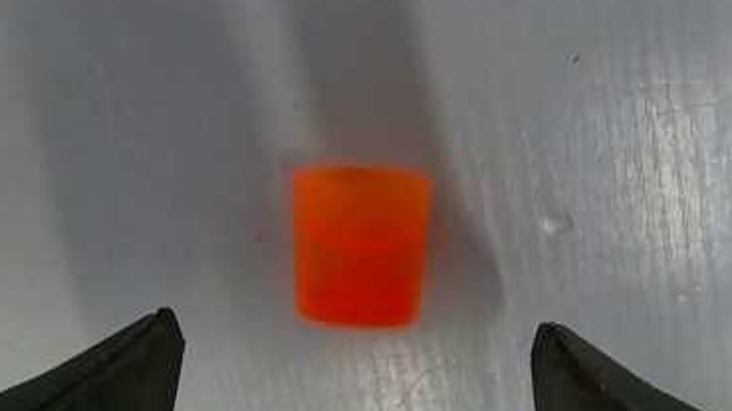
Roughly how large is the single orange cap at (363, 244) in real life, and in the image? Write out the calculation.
Actual size ≈ 3.3 cm
Edge pixels: (363, 165), (363, 328)
Size in pixels = 328 - 165 = 163 px
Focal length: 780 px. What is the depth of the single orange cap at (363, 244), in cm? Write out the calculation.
Distance from the camera = focal length × actual size / size in pixels = 780 × 3.3 / 163 = 15.8 cm
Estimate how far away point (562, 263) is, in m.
0.168
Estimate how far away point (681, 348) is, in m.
0.174
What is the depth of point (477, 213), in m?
0.165
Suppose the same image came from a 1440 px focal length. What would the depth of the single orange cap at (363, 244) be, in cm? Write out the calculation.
Distance from the camera = focal length × actual size / size in pixels = 1440 × 3.3 / 163 = 29.2 cm
